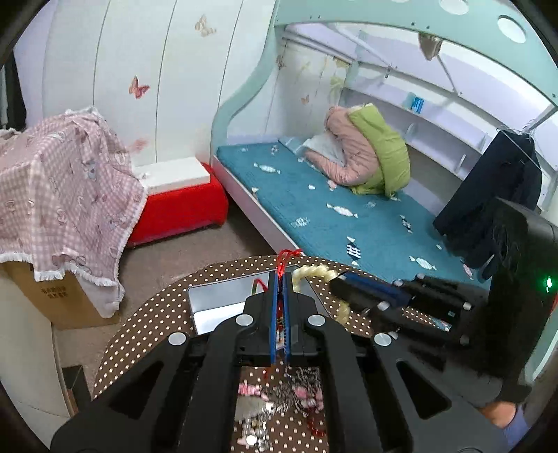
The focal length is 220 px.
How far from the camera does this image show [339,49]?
1.247 meters

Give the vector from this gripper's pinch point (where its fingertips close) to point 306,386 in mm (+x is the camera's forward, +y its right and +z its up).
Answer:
(72, 34, -162)

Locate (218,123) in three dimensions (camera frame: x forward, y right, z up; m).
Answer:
(1.236, -0.388, 0.648)

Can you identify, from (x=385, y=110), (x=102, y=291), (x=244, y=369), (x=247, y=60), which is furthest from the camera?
(x=385, y=110)

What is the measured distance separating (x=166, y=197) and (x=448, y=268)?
156.0 centimetres

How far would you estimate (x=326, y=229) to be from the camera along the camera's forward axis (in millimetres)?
918

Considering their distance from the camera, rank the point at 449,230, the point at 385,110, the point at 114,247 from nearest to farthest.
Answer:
the point at 114,247 < the point at 449,230 < the point at 385,110

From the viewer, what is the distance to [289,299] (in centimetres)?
9.3

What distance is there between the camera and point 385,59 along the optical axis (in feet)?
3.607

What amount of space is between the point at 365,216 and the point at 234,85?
1.120 m

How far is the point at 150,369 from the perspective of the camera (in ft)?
0.146

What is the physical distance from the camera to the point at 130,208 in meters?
0.872

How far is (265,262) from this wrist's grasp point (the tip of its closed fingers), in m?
0.224

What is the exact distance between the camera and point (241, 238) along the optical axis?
136.1 cm

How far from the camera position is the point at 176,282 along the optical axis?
0.280 metres

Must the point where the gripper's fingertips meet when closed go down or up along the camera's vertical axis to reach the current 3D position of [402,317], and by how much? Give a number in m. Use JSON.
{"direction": "down", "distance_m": 0.021}

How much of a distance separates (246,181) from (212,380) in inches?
43.62

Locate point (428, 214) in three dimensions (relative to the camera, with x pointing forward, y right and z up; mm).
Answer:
(1300, 1105, 76)

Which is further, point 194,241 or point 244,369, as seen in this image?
point 194,241

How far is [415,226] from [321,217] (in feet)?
2.171

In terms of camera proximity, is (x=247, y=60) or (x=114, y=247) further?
(x=247, y=60)

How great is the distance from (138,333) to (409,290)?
302 millimetres

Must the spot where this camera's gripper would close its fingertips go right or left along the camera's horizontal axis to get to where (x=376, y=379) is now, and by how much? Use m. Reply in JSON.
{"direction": "right", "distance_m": 0.029}

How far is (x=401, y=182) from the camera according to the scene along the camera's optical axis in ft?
3.950

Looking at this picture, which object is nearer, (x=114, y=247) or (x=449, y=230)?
(x=114, y=247)

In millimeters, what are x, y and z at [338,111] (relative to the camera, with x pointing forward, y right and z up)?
(1226, 389, 741)

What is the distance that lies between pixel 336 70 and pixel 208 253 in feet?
5.723
